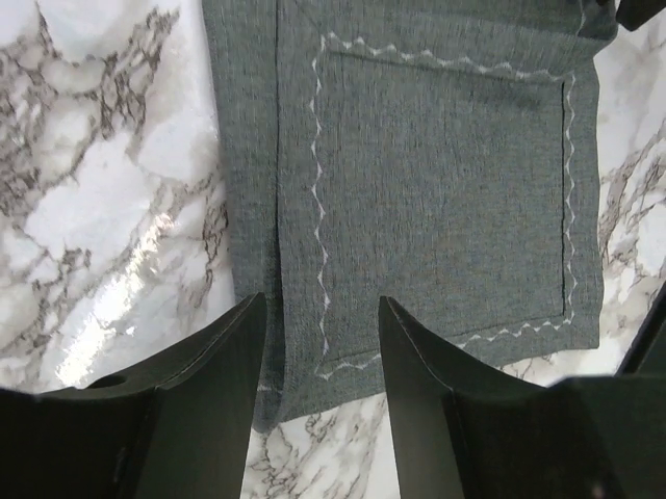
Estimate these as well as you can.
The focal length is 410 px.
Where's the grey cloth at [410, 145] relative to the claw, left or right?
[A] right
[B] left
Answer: [A] right
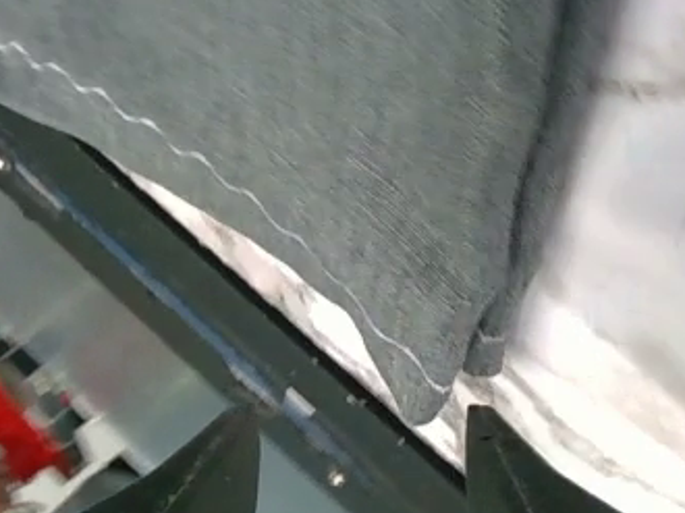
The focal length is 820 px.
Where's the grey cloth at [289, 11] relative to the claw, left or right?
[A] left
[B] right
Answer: [A] left
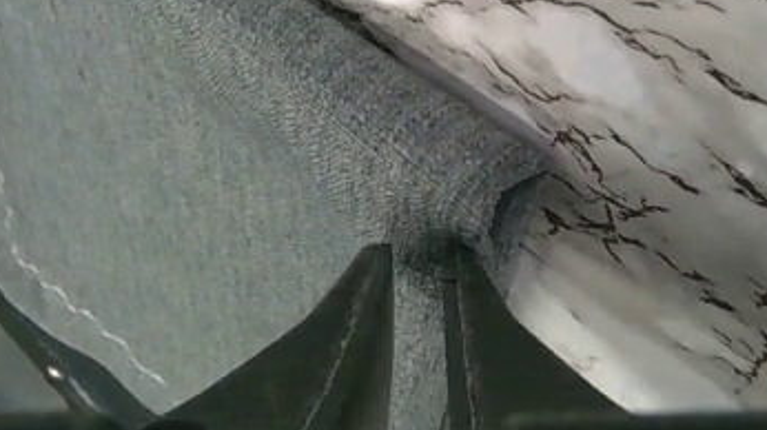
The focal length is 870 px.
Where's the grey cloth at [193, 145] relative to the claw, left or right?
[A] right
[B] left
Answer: [B] left
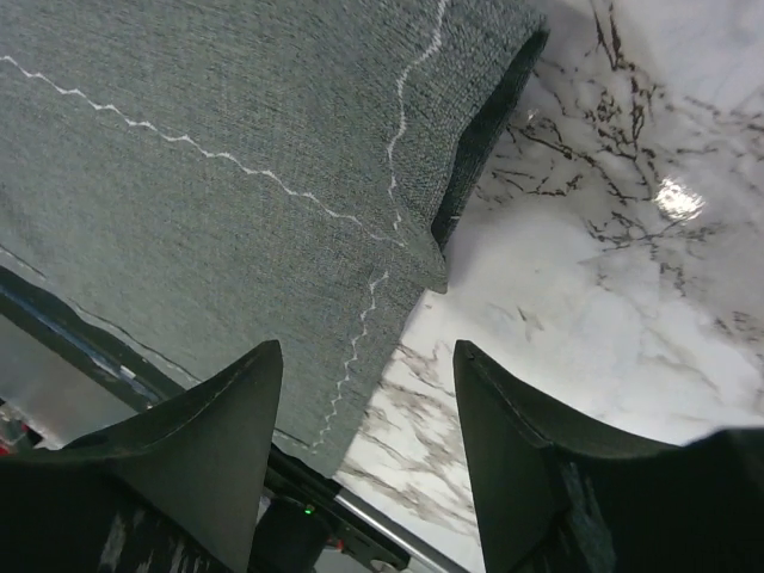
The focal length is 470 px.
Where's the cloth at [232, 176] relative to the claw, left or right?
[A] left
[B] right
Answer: [A] left
